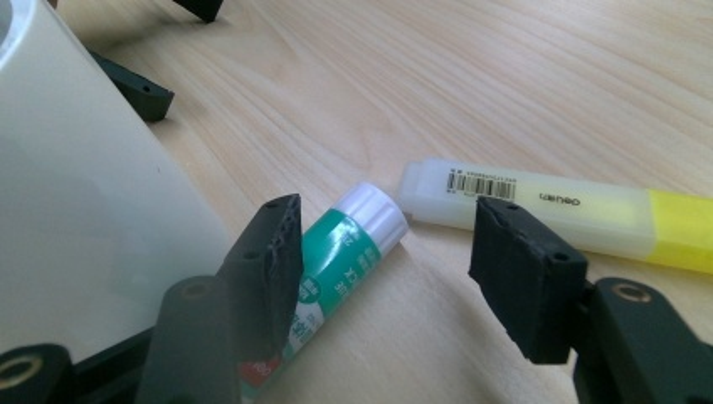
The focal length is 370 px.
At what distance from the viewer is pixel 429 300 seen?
125 mm

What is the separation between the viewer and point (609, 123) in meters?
0.158

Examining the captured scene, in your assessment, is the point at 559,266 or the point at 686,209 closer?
the point at 559,266

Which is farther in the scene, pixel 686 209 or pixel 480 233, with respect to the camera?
pixel 686 209

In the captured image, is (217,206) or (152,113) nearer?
(217,206)

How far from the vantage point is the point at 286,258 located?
80 mm

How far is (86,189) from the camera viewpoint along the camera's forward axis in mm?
73

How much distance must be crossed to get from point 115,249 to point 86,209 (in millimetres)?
13

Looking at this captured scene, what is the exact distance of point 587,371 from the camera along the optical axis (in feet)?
0.219

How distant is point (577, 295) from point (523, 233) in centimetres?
1.5

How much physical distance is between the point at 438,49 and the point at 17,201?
7.42 inches

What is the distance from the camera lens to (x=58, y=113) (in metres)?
0.067

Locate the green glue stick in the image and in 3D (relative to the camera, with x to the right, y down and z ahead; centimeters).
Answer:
[332, 266], at (-0.7, 2.0, 11.2)

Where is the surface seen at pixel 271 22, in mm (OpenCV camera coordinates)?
(-53, -113, 230)

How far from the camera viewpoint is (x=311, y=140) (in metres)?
0.172

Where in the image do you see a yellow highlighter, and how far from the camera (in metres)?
[555, 209], 0.121 metres

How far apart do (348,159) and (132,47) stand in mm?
175

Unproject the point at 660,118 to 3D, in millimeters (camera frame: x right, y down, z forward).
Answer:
(131, -36, 156)

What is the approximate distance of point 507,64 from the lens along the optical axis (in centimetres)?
18.5
